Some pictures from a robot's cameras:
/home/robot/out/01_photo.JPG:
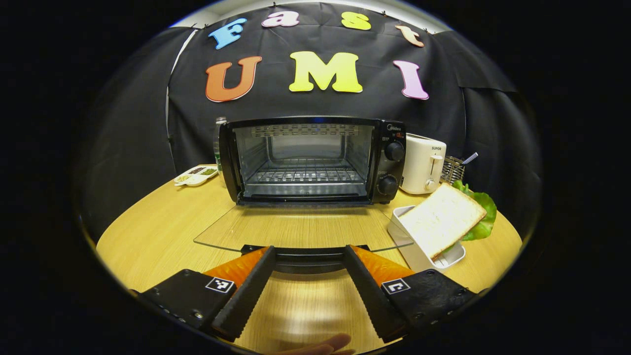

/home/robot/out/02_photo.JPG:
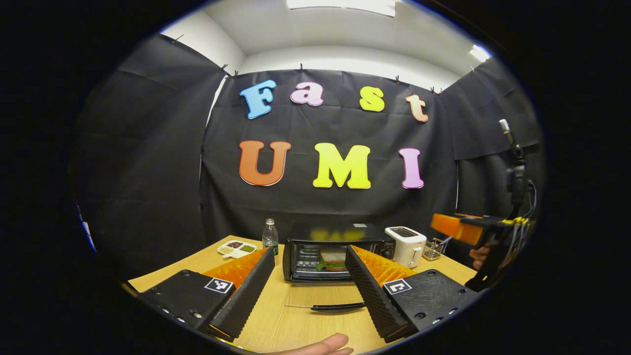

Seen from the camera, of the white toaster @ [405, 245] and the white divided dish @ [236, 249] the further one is the white divided dish.
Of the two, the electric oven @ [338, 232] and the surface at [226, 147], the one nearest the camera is the electric oven @ [338, 232].
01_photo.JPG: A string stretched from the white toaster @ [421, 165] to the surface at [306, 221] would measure 28.9 centimeters.
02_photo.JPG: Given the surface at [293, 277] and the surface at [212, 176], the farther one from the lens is the surface at [212, 176].
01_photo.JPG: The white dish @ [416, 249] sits 15.4 centimeters from the camera.
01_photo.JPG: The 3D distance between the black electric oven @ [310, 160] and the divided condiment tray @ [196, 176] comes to 39.1 centimeters.
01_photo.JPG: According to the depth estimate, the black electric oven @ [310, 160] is 47.0 centimeters from the camera.
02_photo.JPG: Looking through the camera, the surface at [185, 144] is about 63.2 centimeters away.
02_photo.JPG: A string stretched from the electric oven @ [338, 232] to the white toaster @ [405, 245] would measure 24.7 centimeters.
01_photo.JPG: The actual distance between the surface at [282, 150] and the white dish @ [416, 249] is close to 43.4 centimeters.
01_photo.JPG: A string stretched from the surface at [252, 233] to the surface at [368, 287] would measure 21.4 centimeters.
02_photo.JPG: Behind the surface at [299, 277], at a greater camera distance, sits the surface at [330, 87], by 50.3 centimeters.
